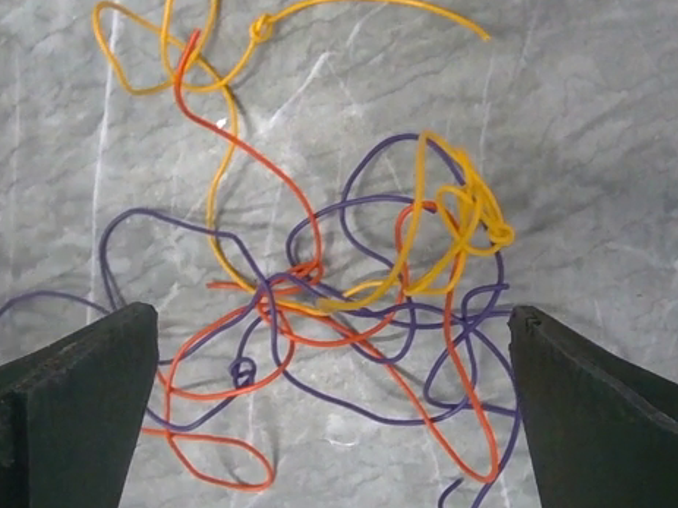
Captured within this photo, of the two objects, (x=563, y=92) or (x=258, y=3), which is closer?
(x=563, y=92)

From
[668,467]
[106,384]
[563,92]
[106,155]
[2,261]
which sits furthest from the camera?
[2,261]

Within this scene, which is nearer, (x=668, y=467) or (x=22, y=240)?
(x=668, y=467)

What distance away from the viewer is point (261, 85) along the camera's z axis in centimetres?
22.6

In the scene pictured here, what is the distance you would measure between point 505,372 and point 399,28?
0.124m

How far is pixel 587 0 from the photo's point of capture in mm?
191

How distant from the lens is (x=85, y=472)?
11.1 centimetres

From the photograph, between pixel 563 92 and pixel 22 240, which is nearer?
pixel 563 92

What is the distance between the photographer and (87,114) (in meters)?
0.248

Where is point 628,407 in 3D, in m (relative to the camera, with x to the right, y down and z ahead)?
(0.038, 0.020, 0.084)

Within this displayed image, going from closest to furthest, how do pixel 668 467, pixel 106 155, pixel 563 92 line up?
pixel 668 467, pixel 563 92, pixel 106 155

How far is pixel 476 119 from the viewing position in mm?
208

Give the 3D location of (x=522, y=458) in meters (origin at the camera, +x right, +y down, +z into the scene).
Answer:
(0.066, 0.074, 0.229)

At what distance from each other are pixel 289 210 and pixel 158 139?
0.058 metres

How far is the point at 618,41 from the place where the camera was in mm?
191

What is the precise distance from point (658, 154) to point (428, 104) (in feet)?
0.244

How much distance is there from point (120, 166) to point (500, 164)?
14.4 cm

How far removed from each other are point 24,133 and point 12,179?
20mm

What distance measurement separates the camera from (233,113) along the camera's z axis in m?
0.231

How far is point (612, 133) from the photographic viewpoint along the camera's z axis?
19.8cm

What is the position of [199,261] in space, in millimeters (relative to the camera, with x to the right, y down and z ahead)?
(-54, 3, 248)

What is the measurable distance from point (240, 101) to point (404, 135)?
0.061 meters

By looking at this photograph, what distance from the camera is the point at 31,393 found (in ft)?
0.304
